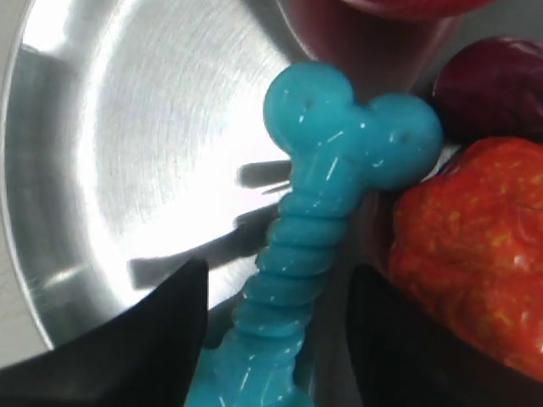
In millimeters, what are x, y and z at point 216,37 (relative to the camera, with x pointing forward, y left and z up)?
(151, 19, 54)

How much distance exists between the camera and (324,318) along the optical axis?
0.151 m

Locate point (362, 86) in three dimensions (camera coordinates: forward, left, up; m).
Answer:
(0.149, -0.033, 0.035)

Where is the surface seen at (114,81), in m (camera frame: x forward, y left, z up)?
(0.153, 0.057, 0.038)

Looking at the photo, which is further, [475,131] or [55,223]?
[55,223]

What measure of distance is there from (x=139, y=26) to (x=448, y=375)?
14.4 centimetres

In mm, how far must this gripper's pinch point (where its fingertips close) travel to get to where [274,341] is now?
16

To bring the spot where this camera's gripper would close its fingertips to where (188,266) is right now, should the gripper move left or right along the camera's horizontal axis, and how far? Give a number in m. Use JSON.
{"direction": "left", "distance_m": 0.023}

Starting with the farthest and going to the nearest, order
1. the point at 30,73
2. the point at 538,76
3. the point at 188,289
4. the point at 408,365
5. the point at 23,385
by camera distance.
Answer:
the point at 30,73, the point at 538,76, the point at 188,289, the point at 408,365, the point at 23,385

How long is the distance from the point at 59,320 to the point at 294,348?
0.269 ft

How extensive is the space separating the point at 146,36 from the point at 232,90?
0.037 m

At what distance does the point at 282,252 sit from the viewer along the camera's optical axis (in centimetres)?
13.1

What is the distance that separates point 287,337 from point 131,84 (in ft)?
0.340

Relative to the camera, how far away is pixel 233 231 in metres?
0.153

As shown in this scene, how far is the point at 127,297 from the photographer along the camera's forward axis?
15.3 cm

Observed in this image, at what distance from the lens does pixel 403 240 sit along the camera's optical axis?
12.4 centimetres

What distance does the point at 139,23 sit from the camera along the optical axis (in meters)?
0.152

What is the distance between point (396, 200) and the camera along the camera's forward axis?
135 mm

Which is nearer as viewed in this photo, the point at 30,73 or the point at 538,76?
the point at 538,76

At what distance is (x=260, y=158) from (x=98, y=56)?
0.225 feet

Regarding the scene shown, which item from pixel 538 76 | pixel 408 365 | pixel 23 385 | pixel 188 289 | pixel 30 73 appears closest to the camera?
pixel 23 385

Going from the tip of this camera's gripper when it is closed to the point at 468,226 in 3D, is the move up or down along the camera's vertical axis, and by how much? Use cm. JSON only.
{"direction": "up", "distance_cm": 2.3}

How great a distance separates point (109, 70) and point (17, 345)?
11.0cm

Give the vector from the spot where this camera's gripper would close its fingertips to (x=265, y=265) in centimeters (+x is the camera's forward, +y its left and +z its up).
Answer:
(1.3, 0.3, 0.8)

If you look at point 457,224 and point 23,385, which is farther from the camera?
point 457,224

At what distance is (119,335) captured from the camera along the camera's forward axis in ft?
0.244

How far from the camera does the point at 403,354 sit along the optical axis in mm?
77
